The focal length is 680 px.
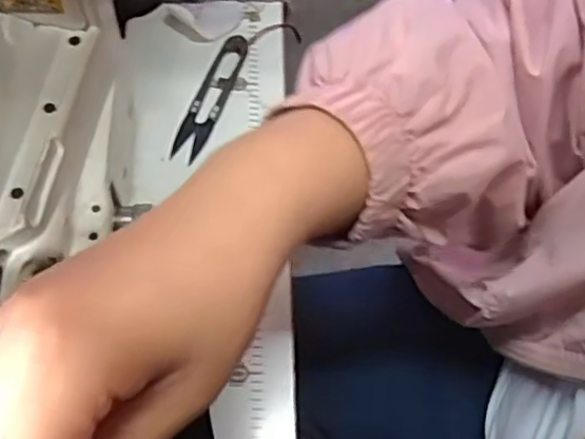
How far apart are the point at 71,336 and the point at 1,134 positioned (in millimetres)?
150

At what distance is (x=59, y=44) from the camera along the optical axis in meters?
0.329

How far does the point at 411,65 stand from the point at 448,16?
42 millimetres

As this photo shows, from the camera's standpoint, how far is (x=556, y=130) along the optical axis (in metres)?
0.328

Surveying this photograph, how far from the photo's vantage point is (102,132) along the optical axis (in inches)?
14.11

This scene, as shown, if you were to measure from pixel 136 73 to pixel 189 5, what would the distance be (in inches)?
2.77

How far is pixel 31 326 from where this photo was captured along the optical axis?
7.68 inches

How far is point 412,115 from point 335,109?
0.113 ft

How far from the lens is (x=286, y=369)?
1.272 ft

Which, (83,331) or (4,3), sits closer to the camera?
(83,331)

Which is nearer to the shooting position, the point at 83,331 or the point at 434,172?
the point at 83,331

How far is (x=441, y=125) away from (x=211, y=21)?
269 millimetres

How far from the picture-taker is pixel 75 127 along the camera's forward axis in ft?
1.100

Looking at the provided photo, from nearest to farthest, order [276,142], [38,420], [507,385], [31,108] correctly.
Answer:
[38,420]
[276,142]
[31,108]
[507,385]

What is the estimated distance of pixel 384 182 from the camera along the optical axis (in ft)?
0.897

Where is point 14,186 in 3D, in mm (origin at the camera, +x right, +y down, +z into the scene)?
(-122, -15, 296)

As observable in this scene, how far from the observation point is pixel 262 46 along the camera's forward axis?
0.491m

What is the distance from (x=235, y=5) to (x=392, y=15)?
0.762 feet

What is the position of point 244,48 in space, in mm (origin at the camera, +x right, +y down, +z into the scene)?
(-35, -123, 485)

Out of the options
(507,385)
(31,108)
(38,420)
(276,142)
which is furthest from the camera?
(507,385)

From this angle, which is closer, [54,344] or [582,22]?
[54,344]

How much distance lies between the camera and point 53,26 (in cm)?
32.9

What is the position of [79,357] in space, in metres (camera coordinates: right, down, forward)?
(-0.060, 0.039, 0.191)
